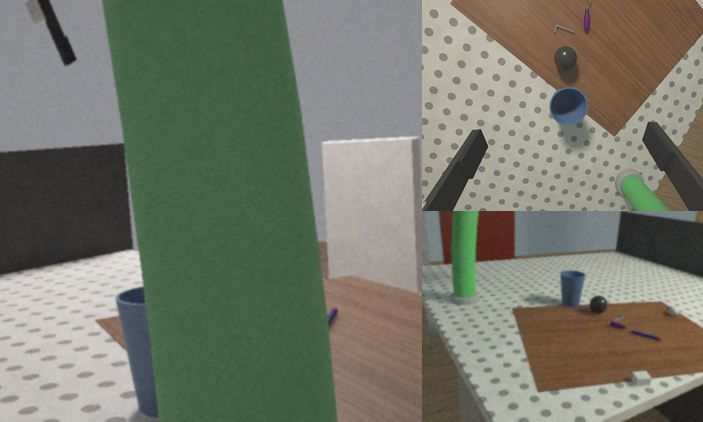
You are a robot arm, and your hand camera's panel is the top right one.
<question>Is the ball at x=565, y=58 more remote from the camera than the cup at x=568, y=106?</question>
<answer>Nope</answer>
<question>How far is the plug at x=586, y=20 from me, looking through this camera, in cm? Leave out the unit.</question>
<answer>39.2</answer>
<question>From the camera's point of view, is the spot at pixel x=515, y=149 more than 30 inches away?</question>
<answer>Nope</answer>
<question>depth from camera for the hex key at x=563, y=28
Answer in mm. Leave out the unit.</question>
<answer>399</answer>
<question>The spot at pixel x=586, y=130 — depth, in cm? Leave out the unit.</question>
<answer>46.4</answer>
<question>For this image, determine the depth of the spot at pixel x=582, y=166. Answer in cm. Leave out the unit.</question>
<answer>48.5</answer>
